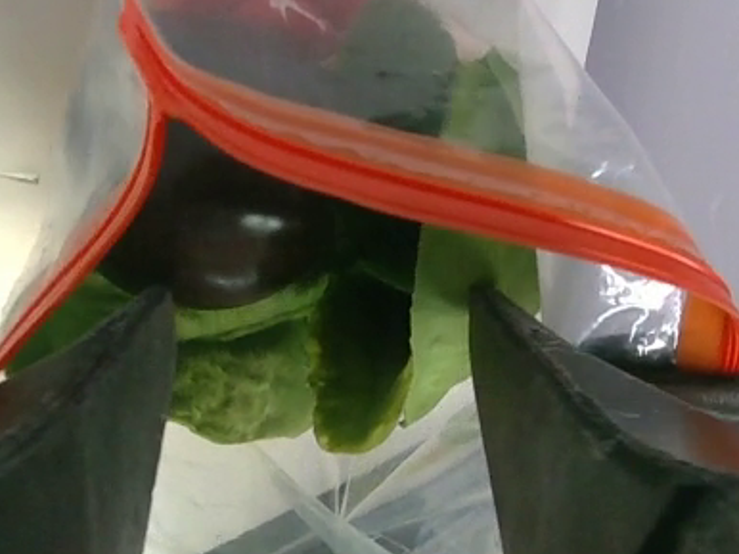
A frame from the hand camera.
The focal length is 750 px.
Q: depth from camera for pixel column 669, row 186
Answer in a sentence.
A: The camera is 602mm from pixel column 669, row 186.
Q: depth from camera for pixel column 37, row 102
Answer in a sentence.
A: The camera is 220mm from pixel column 37, row 102.
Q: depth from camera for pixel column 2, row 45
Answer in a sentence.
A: The camera is 206mm from pixel column 2, row 45.
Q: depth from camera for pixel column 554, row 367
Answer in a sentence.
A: The camera is 106mm from pixel column 554, row 367.
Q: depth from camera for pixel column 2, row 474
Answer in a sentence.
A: The camera is 76mm from pixel column 2, row 474.
